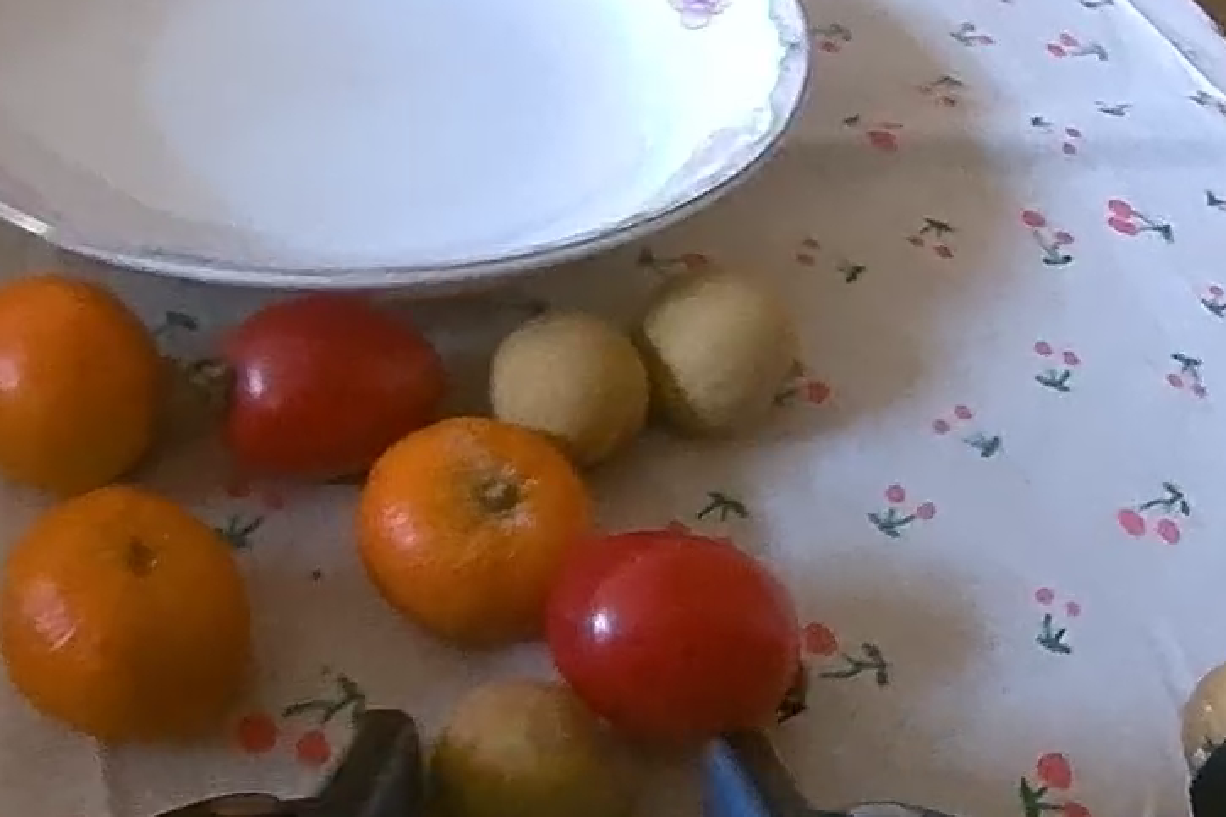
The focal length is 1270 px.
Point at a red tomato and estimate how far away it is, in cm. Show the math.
Pixel: (325, 379)
Edges: (231, 389), (444, 384)
Span in the image = sqrt((444 - 231)^2 + (389 - 384)^2) = 213 px
Real span ≈ 3.3 cm
Depth = focal length * real span / span in the image = 1270 * 3.3 / 213 = 19.7 cm
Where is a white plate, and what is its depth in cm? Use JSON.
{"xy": [269, 43], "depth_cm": 26.1}
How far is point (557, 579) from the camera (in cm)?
17.0
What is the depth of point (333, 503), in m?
0.197
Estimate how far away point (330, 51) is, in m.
0.263
